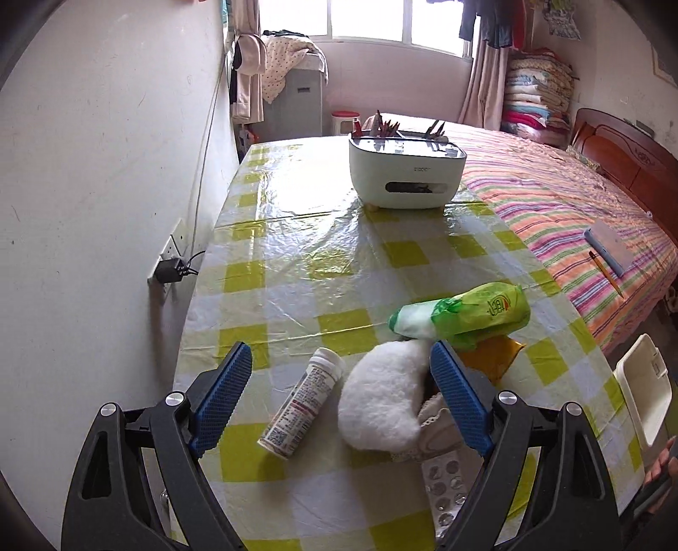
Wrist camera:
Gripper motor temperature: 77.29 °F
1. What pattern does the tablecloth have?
It has a checked pattern of yellow-green and pale squares.
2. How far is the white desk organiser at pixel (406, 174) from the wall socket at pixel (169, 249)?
59.6cm.
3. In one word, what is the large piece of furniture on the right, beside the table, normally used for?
Sleeping
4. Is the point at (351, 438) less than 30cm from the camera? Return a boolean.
True
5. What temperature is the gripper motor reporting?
77.29 °F
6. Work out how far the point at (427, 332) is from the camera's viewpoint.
19.2cm.
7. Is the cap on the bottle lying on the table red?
No, it's white.
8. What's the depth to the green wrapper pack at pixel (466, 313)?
18.3cm.
